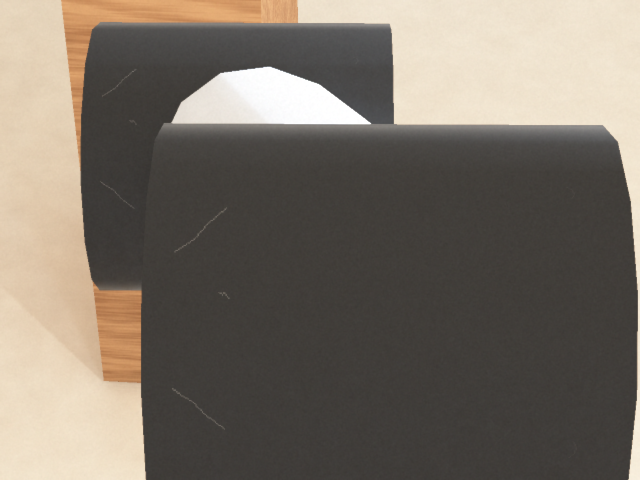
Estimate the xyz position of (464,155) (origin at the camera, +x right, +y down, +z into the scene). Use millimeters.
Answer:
(25, -15, 295)

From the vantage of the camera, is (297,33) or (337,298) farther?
(297,33)

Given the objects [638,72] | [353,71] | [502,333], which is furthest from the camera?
[638,72]

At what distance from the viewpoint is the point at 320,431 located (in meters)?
0.282

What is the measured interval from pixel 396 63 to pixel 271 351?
271.8cm

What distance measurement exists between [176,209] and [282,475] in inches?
1.91

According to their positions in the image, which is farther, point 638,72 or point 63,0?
point 638,72

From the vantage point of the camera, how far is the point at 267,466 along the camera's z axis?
0.285 meters

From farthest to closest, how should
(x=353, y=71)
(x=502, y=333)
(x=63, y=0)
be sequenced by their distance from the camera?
(x=63, y=0), (x=353, y=71), (x=502, y=333)

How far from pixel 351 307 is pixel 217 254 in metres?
0.024

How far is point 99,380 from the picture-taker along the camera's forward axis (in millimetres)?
2350

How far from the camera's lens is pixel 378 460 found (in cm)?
28.5

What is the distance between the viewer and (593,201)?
28.5 centimetres

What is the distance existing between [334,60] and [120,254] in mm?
78

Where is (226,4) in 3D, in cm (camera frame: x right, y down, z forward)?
(-10.8, -27.2, 194.3)

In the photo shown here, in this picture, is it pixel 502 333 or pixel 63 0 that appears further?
pixel 63 0

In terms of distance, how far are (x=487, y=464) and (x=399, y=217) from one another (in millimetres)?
44

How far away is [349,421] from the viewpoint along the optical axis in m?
0.281

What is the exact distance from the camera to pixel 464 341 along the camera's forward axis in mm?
278

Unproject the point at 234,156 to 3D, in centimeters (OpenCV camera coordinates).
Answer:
(-1.5, -1.5, 29.5)

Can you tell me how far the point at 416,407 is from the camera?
0.918 ft

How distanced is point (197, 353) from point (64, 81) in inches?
106.30

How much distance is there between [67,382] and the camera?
234.6cm
